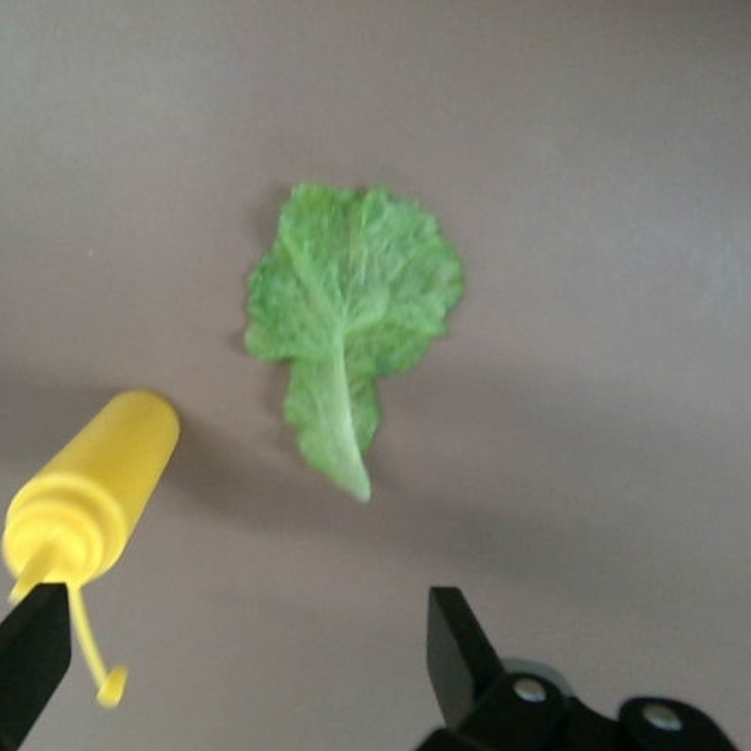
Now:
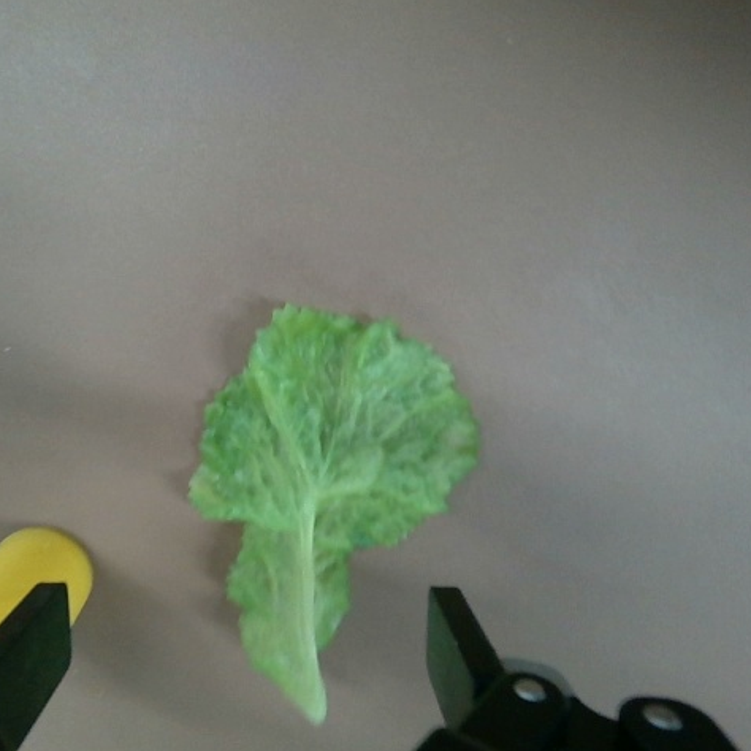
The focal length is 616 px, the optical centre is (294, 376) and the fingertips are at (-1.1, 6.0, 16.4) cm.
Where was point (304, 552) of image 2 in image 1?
[339, 375]
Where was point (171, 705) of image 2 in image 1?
[253, 520]
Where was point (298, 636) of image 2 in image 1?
[342, 438]
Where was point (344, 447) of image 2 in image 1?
[359, 290]
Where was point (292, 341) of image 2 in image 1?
[309, 212]
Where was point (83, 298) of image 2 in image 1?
[143, 203]
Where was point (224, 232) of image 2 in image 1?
[244, 134]
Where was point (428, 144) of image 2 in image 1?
[396, 42]
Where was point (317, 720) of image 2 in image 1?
[364, 499]
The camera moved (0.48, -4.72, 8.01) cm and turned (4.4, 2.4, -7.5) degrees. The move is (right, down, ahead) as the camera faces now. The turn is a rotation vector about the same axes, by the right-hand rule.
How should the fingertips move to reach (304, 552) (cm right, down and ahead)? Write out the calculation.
In image 1: (339, 375)
Lens distortion: small
Corrected for the turn = (339, 375) rotated by (-4.4, -2.4, 7.5) degrees = (310, 426)
Shift in y = 426 - 552 = -126 px
Pixels from centre = 426 - 376 = 50 px
Depth = (focal length * move down - pixels from centre * move ahead) / shift = (616 * (-4.72) - 50 * 8.01) / (-126) = (-2907.52 - 400.5) / (-126) = -3308.02 / (-126) = 26.3 cm
Right of the camera = (x - centre x) * depth / focal length = (304 - 294) * 26.3 / 616 = 0.4 cm
Down from the camera = (y - centre y) * depth / focal length = (552 - 376) * 26.3 / 616 = 7.5 cm
From the fingertips = (right, down, depth) - fingertips = (0.4, 7.5, 26.3) - (-1.1, 6.0, 16.4) = (1.5, 1.5, 9.9) cm
Between the fingers? no
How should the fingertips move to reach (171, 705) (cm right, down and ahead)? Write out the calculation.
In image 1: (253, 520)
Lens distortion: small
Corrected for the turn = (253, 520) rotated by (-4.4, -2.4, 7.5) degrees = (204, 563)
Shift in y = 563 - 705 = -142 px
Pixels from centre = 563 - 376 = 187 px
Depth = (focal length * move down - pixels from centre * move ahead) / shift = (616 * (-4.72) - 187 * 8.01) / (-142) = (-2907.52 - 1497.87) / (-142) = -4405.39 / (-142) = 31.0 cm
Right of the camera ≈ -6.3 cm
Down from the camera ≈ 16.7 cm
From the fingertips = (right, down, depth) - fingertips = (-6.3, 16.7, 31.0) - (-1.1, 6.0, 16.4) = (-5.2, 10.7, 14.6) cm
Between the fingers? no
